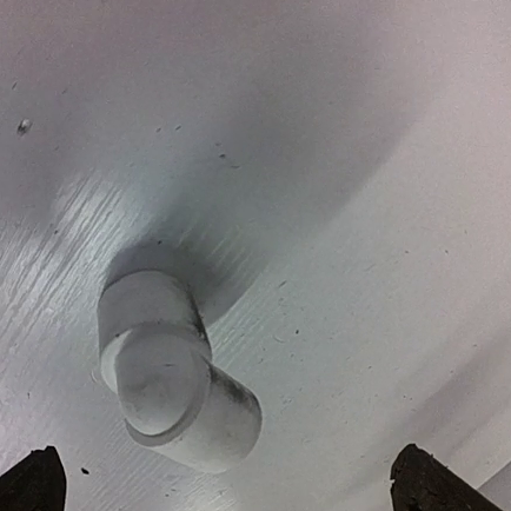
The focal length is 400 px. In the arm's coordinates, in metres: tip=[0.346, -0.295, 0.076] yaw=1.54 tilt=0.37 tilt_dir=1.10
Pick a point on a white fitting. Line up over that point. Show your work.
White fitting: pixel (186, 411)
Spot straight below the gripper: (213, 423)
Gap right in the image ≈ -0.006 m
Gap up in the image ≈ 0.006 m
Image right, in the arm's axes = (cos(yaw), sin(yaw)) = (cos(1.54), sin(1.54)) = (0.031, 1.000)
Image up, in the arm's axes = (-sin(yaw), cos(yaw)) = (-1.000, 0.031)
Move = gap right × image right + gap up × image up = -0.006 × (0.031, 1.000) + 0.006 × (-1.000, 0.031) = (-0.006, -0.006) m
Target = tip + move = (0.346, -0.295) + (-0.006, -0.006) = (0.340, -0.301) m
Length of the move = √((-0.006)² + (-0.006)²) = 0.008 m
Lined up before the move (within 0.02 m)? 0.008 < 0.02, so yes
